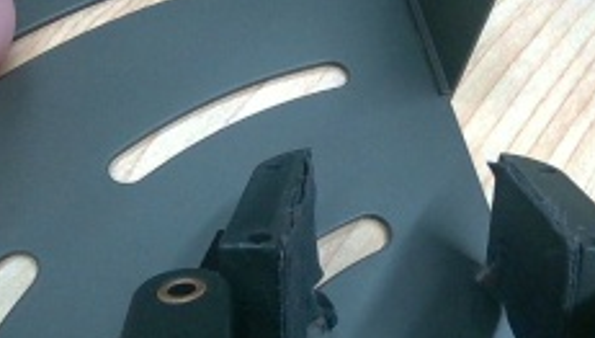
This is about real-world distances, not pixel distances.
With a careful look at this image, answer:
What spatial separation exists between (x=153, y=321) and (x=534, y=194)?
2.17 inches

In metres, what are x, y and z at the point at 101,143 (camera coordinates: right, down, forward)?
(-0.036, -0.005, 0.107)

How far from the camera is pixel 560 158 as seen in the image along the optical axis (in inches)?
4.91

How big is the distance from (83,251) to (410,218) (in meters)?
0.057

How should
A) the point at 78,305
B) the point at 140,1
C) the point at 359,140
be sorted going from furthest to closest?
the point at 140,1
the point at 359,140
the point at 78,305

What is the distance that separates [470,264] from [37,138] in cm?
8.2

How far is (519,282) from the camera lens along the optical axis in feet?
0.273

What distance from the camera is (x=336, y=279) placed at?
9.5 cm

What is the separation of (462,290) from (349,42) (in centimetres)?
6.4

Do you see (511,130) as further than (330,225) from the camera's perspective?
Yes

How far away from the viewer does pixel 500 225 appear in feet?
0.299

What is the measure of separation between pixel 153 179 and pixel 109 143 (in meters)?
0.011

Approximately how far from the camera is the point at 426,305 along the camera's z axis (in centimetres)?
9.3

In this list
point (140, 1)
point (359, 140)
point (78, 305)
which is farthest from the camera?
point (140, 1)

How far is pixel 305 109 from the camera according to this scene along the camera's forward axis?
0.116 m

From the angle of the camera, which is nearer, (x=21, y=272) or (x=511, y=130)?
(x=21, y=272)

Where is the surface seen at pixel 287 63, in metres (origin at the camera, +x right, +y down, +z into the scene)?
(-0.002, -0.023, 0.124)

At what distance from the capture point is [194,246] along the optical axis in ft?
0.321

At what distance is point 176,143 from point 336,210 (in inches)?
1.28

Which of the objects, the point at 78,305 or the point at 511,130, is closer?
the point at 78,305

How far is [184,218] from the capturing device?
100mm

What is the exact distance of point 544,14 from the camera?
0.491 feet

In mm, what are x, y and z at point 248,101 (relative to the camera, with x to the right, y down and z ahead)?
(-10, -14, 116)
